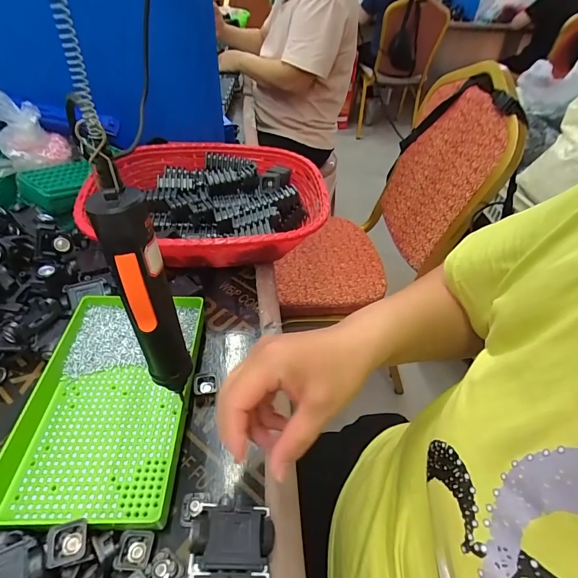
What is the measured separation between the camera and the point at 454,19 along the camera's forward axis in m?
1.953

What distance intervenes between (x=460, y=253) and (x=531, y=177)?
1127 mm

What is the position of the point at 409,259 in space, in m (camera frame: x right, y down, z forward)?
(0.309, -0.075, 0.924)

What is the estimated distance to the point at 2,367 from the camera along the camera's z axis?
1.334ft

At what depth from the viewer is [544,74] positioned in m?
1.275

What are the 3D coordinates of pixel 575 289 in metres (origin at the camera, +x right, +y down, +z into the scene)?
(0.163, 0.001, 0.207)

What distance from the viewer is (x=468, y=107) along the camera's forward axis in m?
0.767

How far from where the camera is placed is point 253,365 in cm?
26.3

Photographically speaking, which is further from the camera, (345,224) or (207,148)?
(345,224)

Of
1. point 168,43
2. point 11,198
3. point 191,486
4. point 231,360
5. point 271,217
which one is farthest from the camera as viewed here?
point 168,43

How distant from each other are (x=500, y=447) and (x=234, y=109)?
1046 millimetres

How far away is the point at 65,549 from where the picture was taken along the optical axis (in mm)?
276

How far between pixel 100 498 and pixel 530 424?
0.340 meters

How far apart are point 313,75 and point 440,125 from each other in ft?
1.281

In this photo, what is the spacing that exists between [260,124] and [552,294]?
3.764 ft

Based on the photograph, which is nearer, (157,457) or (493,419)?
(493,419)

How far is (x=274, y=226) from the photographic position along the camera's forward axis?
52.2 cm

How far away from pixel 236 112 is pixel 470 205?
675 mm

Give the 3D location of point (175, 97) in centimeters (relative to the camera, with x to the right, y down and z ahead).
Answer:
(-26.8, -45.3, 85.7)

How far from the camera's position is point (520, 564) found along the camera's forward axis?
0.602ft

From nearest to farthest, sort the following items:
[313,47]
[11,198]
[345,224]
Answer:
[11,198] < [313,47] < [345,224]

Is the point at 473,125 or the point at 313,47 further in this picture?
the point at 313,47

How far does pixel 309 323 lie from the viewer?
35.97 inches
